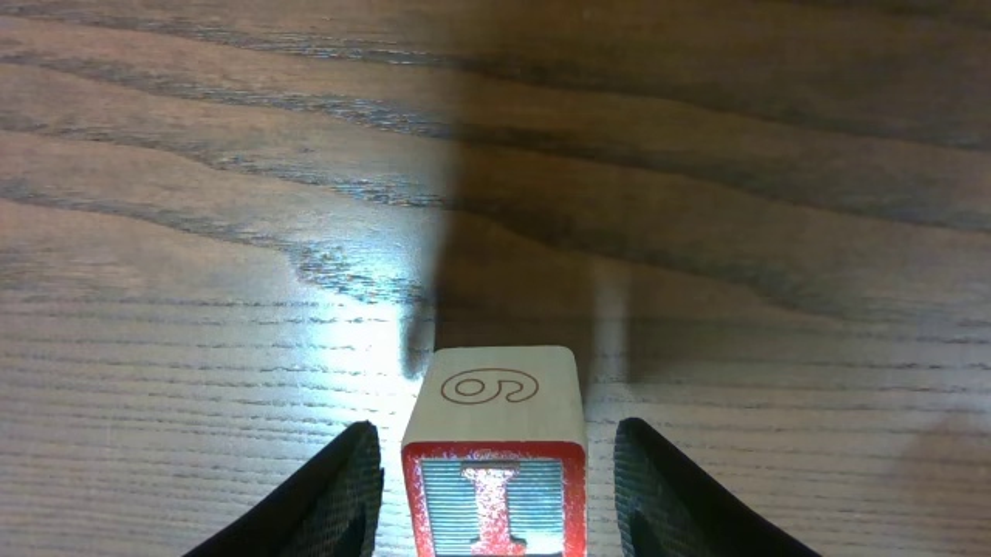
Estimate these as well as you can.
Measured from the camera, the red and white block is 7.7 centimetres away.
